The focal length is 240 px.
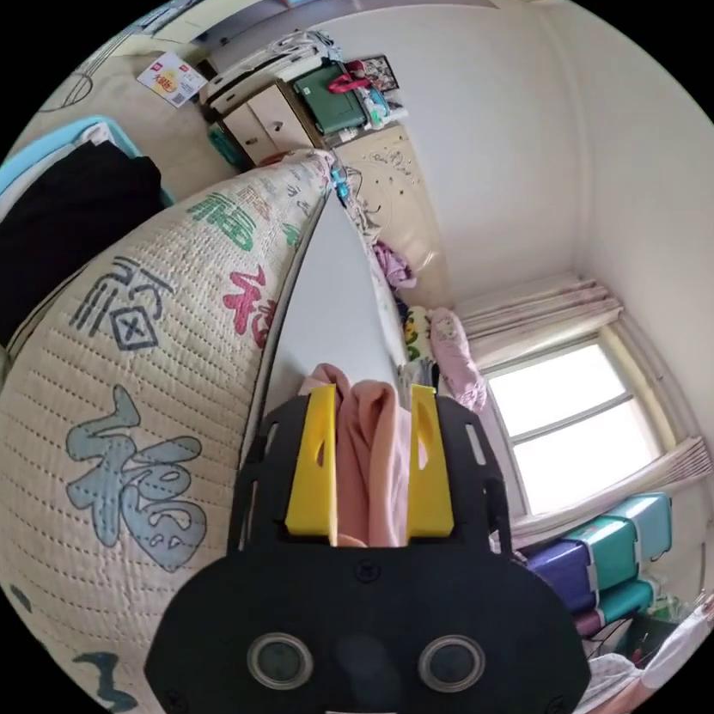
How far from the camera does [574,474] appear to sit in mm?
1427

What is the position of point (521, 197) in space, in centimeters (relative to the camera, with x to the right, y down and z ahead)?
(162.7, -168.5, 179.9)

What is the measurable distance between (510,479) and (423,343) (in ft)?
4.616

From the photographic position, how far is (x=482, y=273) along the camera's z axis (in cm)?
261.4

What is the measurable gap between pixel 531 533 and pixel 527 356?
6.296ft

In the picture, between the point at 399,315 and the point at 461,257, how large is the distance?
1.186m

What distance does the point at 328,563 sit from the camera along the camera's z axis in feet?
0.141

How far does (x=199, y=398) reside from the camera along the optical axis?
0.158 m

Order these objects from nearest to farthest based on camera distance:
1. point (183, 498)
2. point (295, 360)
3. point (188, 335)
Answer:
1. point (183, 498)
2. point (188, 335)
3. point (295, 360)

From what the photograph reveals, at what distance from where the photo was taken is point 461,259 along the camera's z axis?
2.487m

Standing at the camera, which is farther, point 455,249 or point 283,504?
point 455,249

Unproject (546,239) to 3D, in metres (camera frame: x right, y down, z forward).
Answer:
(2.150, -1.433, 2.076)

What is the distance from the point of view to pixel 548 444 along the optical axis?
174.0 centimetres

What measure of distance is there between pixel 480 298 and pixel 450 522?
3323 millimetres

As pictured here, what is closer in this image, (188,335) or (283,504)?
(283,504)

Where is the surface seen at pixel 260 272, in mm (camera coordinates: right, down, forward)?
(-130, -115, 305)

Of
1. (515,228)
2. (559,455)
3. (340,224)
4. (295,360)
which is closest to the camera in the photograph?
(295,360)

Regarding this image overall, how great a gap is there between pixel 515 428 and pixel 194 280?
2.652 metres

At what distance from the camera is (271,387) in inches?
8.82

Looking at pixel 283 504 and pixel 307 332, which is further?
pixel 307 332

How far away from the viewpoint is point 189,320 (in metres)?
0.173

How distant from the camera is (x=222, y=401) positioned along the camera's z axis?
176 millimetres

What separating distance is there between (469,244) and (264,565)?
2.924 metres
